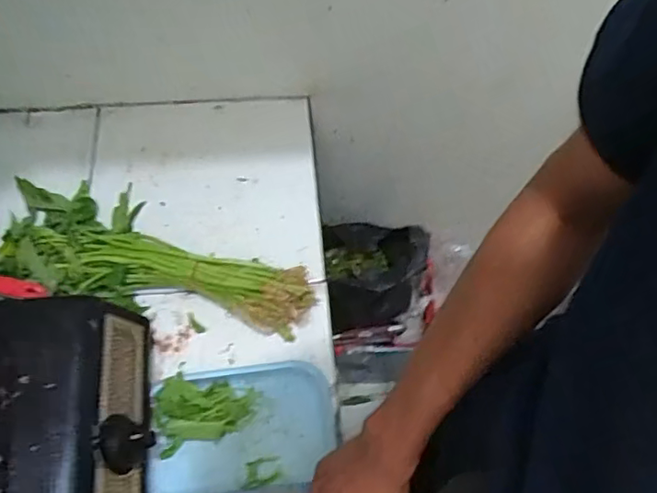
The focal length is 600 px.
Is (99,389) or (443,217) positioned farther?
(443,217)

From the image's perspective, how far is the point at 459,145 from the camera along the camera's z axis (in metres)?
1.046

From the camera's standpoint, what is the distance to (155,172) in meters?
0.790

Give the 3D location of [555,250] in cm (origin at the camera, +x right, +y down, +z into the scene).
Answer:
(15.8, 0.3, 41.8)

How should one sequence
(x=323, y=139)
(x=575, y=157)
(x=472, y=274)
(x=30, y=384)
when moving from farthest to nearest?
(x=323, y=139) → (x=30, y=384) → (x=472, y=274) → (x=575, y=157)

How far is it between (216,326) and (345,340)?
468 mm

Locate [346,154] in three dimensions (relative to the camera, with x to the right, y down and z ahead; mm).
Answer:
(30, -155, 1005)

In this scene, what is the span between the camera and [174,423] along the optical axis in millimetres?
614

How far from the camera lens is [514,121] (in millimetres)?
1036

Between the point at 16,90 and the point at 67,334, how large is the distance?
0.405 metres

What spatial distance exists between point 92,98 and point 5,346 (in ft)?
1.316

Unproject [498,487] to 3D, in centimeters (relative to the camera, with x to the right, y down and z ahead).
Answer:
(10.8, 15.3, 38.3)

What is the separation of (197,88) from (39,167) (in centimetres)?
23.5

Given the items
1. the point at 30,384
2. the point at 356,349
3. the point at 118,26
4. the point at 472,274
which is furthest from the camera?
the point at 356,349

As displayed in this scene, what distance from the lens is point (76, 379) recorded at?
552 millimetres

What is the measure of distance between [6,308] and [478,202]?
85.3 centimetres

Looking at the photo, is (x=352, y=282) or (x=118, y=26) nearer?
(x=118, y=26)

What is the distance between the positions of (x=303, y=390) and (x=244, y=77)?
1.424 ft

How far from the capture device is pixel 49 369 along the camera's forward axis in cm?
54.8

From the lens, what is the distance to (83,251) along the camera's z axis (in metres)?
0.685

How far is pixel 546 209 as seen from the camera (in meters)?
0.414

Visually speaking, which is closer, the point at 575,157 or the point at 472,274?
the point at 575,157

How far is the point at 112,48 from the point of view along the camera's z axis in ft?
2.489
